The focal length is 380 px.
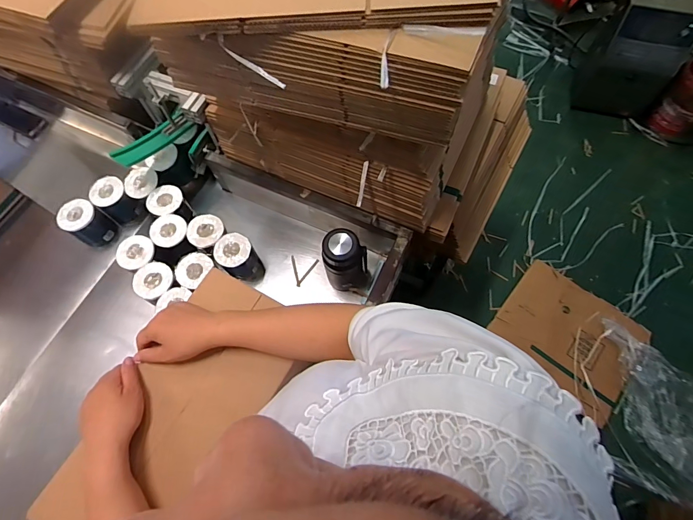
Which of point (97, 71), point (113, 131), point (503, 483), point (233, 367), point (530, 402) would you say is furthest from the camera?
point (113, 131)

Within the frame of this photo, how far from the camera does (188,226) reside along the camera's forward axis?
38.81 inches

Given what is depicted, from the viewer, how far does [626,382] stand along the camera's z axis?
1986 millimetres

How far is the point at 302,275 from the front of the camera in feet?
3.43

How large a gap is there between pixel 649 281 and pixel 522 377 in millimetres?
2058

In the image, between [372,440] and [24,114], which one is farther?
[24,114]

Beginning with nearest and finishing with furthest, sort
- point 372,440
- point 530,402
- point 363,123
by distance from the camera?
point 530,402 → point 372,440 → point 363,123

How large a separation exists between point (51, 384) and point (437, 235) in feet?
3.42

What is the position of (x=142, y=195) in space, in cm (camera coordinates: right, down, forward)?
(-56.3, -17.9, 104.2)

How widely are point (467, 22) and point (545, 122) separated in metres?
1.64

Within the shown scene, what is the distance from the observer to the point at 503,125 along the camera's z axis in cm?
110.5

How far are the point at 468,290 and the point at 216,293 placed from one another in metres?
1.42

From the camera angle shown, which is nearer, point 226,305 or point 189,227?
point 226,305

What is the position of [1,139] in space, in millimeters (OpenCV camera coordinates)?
(-1136, -395, 1246)

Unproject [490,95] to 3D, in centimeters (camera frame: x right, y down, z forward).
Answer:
(39.5, -45.1, 103.8)

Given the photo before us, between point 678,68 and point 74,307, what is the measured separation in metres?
2.37

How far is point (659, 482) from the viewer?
1.88 metres

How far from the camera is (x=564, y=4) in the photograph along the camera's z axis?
2032 millimetres

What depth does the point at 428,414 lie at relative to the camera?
24.8 cm

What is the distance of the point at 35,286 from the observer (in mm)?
1052

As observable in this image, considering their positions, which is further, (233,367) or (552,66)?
(552,66)

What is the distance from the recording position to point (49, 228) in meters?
1.11

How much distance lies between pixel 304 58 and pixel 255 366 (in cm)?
49.6
